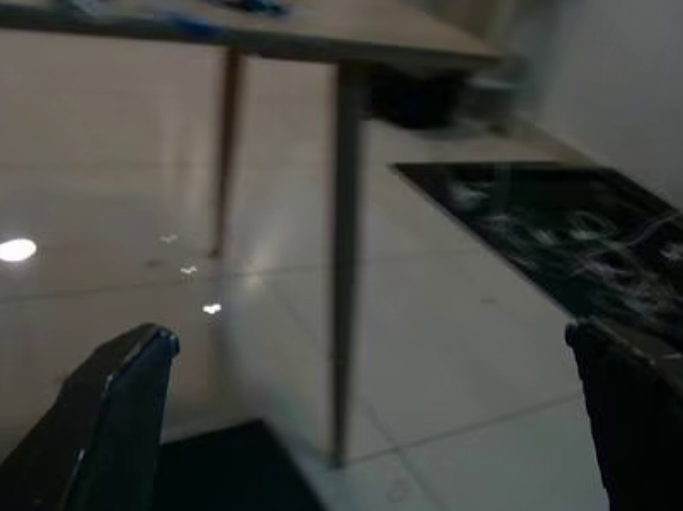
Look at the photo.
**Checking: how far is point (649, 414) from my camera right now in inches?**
About 3.4 inches.

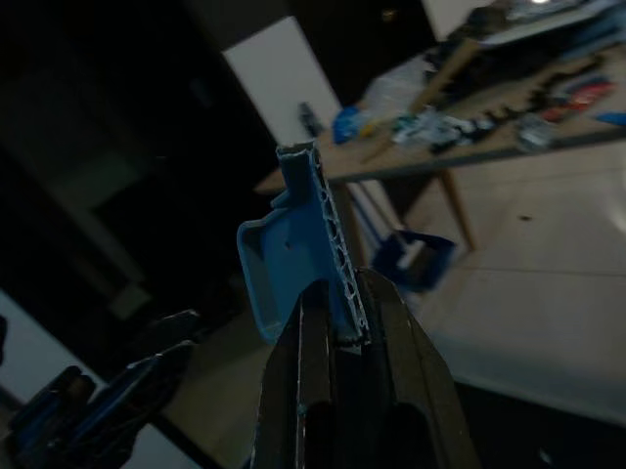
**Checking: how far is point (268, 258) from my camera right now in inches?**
About 5.5 inches.

